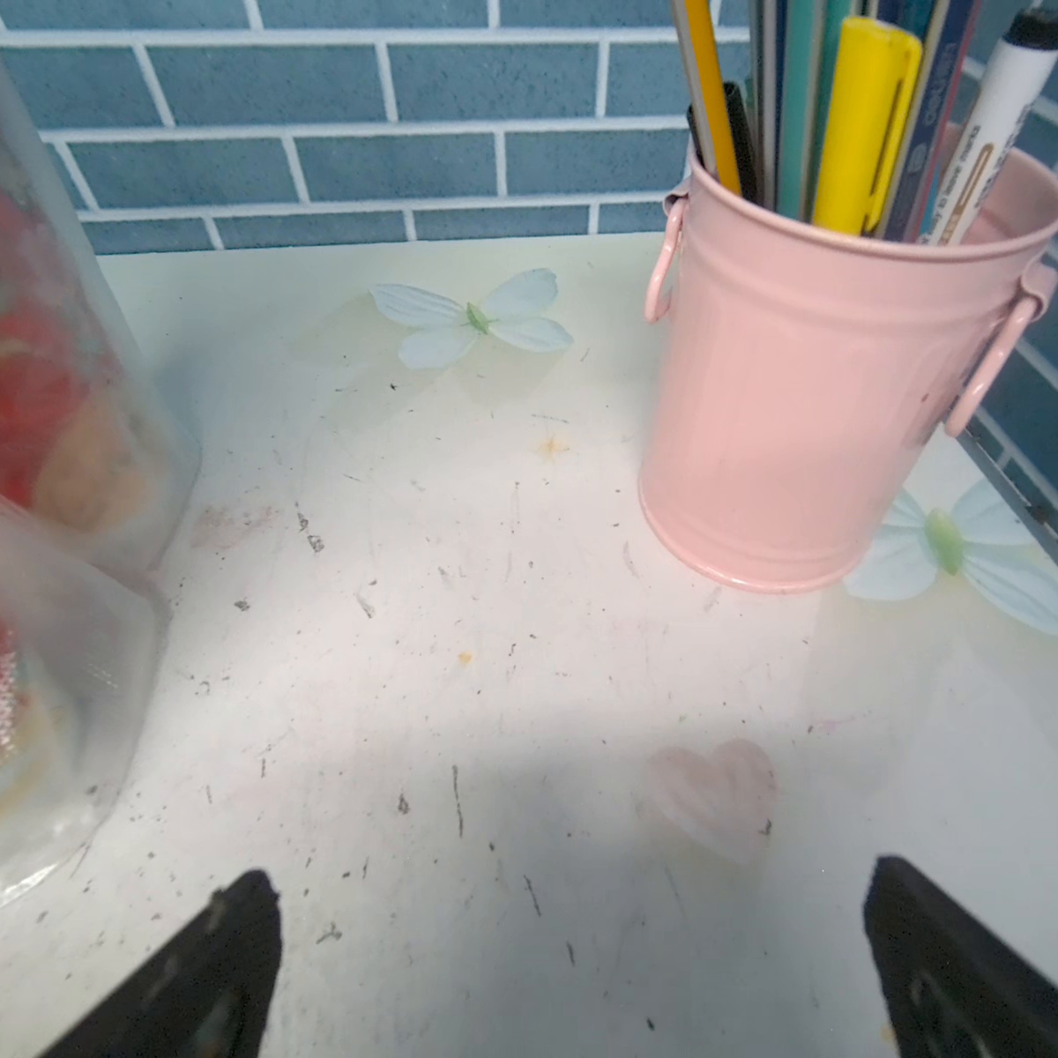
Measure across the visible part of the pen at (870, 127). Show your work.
Actual span ~ 1.6 cm
Opposite edges: (827, 120), (905, 134)
Apparent span = sqrt((905 - 827)**2 + (134 - 120)**2) = 79 px
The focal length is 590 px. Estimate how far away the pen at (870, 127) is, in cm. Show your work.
Depth = focal length * actual span / apparent span = 590 * 1.6 / 79 = 11.9 cm
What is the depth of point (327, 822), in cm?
16.5
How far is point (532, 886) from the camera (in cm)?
15.7
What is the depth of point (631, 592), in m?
0.217
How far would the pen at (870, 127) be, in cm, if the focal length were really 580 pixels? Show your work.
Depth = focal length * actual span / apparent span = 580 * 1.6 / 79 = 11.7 cm
